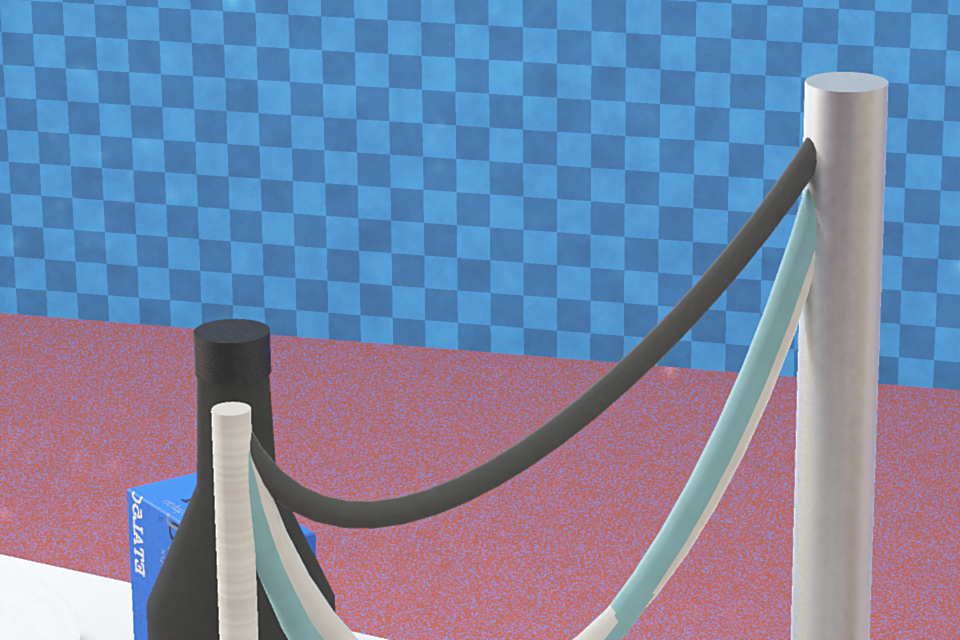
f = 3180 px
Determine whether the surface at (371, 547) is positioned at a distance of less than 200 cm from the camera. No
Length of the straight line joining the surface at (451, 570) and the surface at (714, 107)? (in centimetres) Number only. 93
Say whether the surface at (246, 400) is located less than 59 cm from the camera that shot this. No
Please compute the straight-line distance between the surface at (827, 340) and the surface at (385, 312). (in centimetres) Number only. 378
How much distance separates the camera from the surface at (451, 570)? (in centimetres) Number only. 399
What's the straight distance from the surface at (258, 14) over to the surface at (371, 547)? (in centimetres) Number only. 101
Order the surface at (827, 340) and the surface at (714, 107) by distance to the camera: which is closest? surface at (827, 340)
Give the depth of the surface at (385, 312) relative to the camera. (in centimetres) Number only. 481
